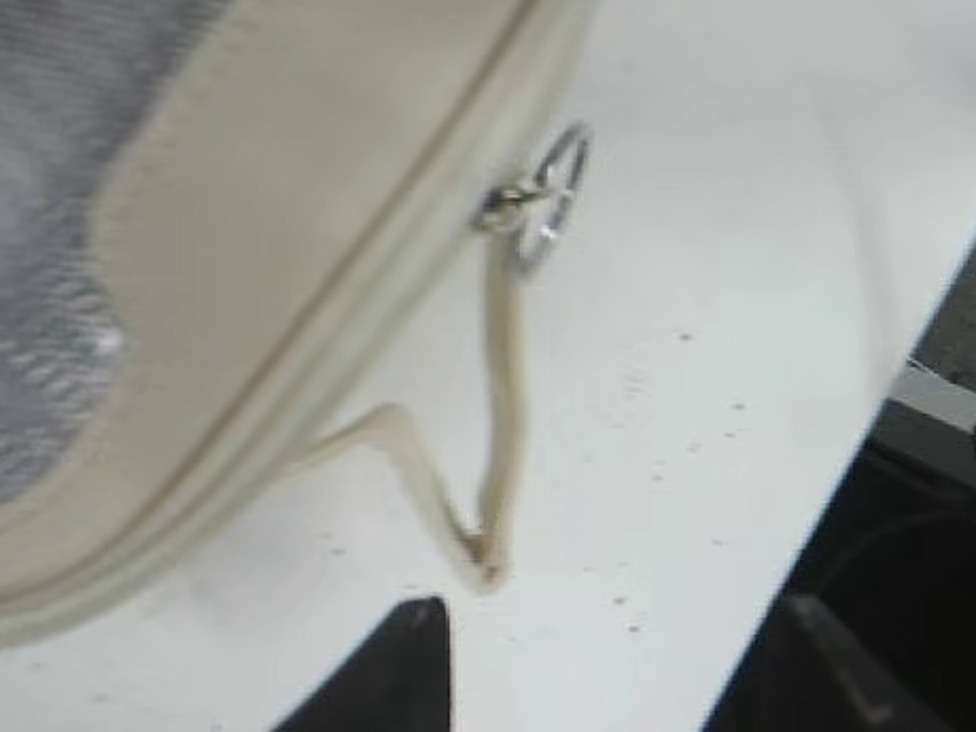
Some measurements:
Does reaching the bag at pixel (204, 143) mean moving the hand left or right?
Left.
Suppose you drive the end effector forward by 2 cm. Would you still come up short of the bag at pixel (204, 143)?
Yes.
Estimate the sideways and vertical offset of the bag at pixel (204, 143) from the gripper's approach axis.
Left by 5.0 cm, then up by 5.5 cm.
